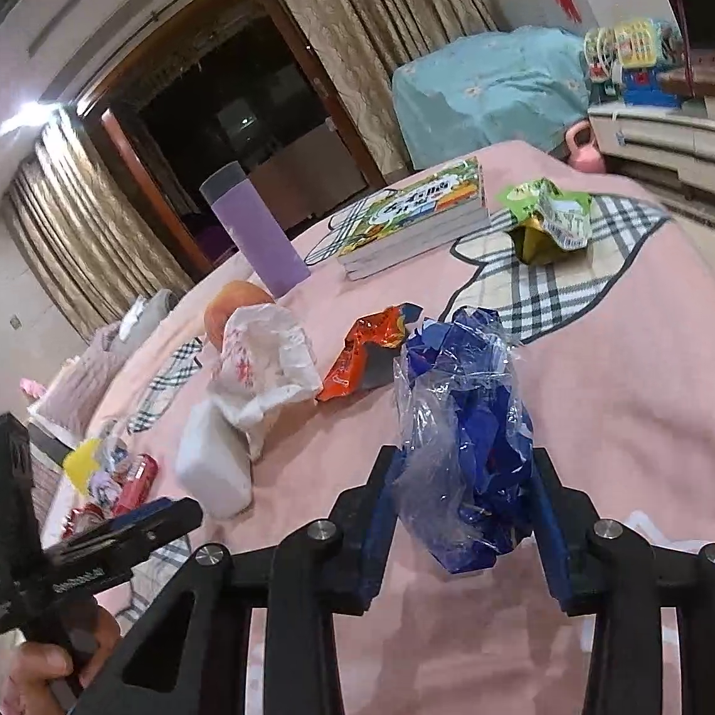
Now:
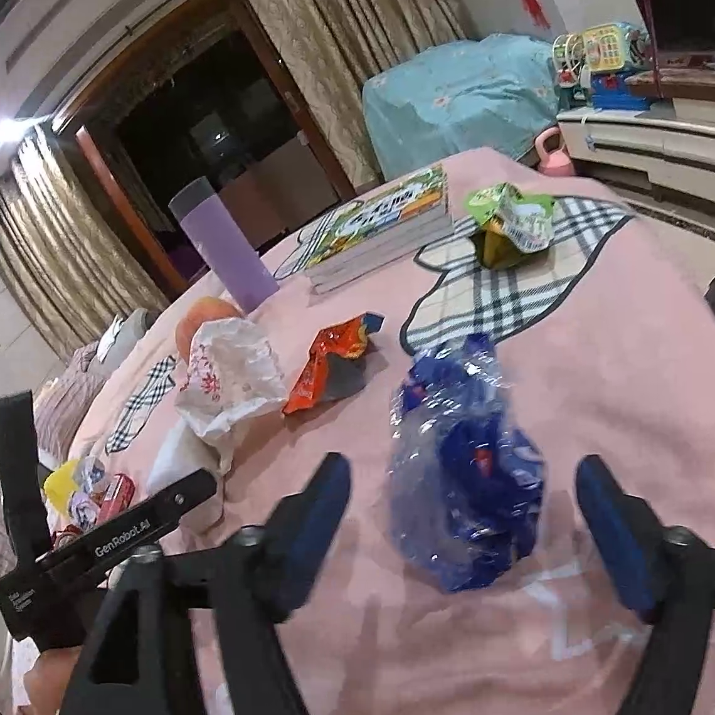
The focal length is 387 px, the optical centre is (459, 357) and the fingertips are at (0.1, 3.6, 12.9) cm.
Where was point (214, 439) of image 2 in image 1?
[246, 426]
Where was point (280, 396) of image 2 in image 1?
[314, 384]
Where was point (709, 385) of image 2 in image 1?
out of view
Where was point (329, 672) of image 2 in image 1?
[359, 661]
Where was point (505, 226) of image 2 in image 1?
[545, 223]
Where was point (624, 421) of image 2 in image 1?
[660, 423]
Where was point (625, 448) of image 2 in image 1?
[660, 450]
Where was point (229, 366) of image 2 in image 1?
[262, 352]
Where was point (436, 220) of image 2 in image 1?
[472, 212]
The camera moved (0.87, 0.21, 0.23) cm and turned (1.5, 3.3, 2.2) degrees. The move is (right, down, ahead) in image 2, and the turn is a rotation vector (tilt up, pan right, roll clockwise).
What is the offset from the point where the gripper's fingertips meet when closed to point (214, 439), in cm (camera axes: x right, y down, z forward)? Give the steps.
In image 1: (246, 426)
Lens distortion: too large to triangulate
Depth by eye ≈ 21.0 cm
Right of the camera ≈ -15.9 cm
Down from the camera ≈ 5.4 cm
Offset = (right, down, depth) - fingertips = (-15.9, 5.4, 21.0) - (0.1, 3.6, 12.9) = (-16.0, 1.8, 8.1) cm
Would closing now pinch that exact spot? no
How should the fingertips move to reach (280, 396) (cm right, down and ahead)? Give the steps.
In image 1: (314, 384)
Lens distortion: too large to triangulate
Depth by eye ≈ 23.0 cm
Right of the camera ≈ -11.5 cm
Down from the camera ≈ 2.5 cm
Offset = (right, down, depth) - fingertips = (-11.5, 2.5, 23.0) - (0.1, 3.6, 12.9) = (-11.6, -1.1, 10.1) cm
Would closing now pinch that exact spot? no
